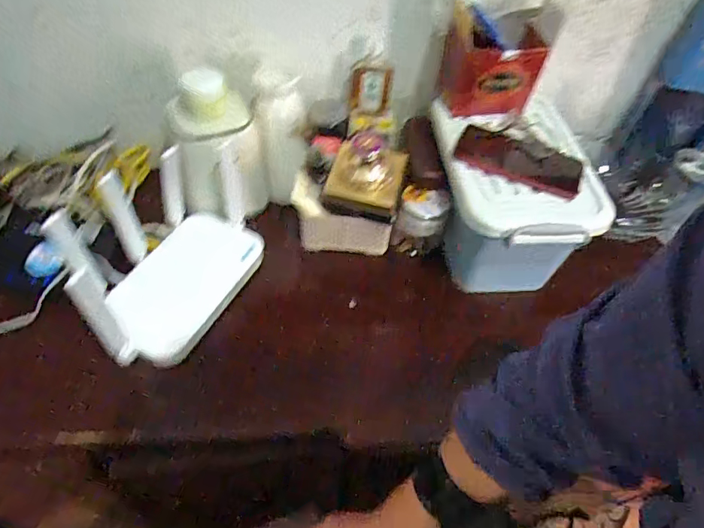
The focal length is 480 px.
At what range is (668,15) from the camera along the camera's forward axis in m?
0.659

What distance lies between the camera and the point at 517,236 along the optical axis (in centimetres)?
56.5

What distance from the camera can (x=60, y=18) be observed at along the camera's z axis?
2.197 feet

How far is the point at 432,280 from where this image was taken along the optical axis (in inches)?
29.06

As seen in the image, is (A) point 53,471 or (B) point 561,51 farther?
(B) point 561,51

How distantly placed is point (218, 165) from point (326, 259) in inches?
8.10

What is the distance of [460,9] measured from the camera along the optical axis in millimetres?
633

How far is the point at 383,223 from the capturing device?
25.89 inches

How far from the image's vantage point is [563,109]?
2.464ft

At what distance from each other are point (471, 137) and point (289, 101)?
0.253 meters

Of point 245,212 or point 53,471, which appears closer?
point 53,471

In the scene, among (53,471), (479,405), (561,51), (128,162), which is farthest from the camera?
(128,162)

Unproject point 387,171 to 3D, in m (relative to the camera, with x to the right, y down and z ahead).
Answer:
(0.047, -0.122, 0.631)

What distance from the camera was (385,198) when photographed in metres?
0.639

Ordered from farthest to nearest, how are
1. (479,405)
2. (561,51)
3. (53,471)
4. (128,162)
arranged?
1. (128,162)
2. (561,51)
3. (53,471)
4. (479,405)

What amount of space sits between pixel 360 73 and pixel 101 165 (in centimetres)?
38.1

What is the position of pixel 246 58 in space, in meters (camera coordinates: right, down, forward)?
(-0.151, -0.293, 0.679)

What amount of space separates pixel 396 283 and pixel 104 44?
55.0cm

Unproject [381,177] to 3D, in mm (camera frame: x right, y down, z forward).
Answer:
(39, -114, 633)

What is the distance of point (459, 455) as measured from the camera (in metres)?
0.403

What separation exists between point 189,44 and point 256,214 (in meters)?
0.257

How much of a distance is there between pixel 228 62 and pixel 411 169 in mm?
311

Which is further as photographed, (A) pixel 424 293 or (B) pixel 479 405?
(A) pixel 424 293
